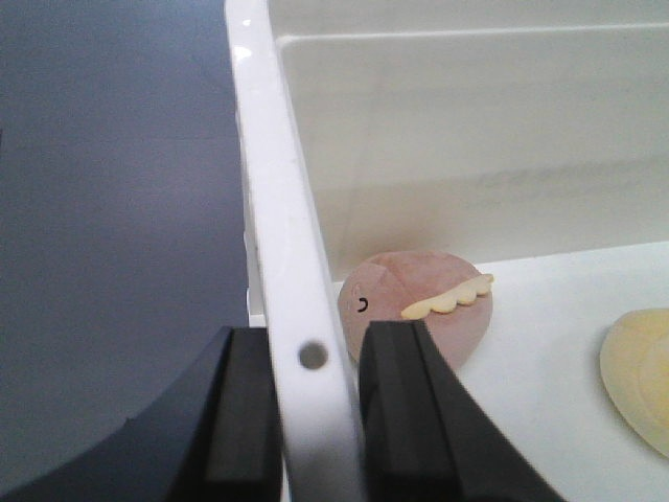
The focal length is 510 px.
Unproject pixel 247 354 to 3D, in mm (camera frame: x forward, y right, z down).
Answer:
(99, -14, 24)

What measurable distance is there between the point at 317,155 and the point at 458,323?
0.133 m

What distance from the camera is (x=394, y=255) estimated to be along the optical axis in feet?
1.067

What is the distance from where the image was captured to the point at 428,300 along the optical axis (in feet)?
0.972

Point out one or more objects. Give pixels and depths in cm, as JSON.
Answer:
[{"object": "pink bun", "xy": [418, 309], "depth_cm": 29.1}]

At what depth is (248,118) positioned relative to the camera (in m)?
0.135

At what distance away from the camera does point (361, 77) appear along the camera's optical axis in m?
0.205

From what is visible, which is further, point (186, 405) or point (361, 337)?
point (361, 337)

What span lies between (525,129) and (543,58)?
52 millimetres

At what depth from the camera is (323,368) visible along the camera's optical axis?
93mm

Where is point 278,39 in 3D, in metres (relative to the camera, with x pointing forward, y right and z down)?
(0.181, -0.015, -0.066)

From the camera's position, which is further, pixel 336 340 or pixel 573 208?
pixel 573 208

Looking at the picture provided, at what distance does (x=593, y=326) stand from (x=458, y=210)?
0.472ft

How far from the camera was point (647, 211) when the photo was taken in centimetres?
38.5

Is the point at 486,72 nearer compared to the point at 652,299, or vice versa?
the point at 486,72

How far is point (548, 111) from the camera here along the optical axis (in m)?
0.258

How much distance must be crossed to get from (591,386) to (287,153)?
318 millimetres

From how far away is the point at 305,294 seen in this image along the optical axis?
0.335 ft
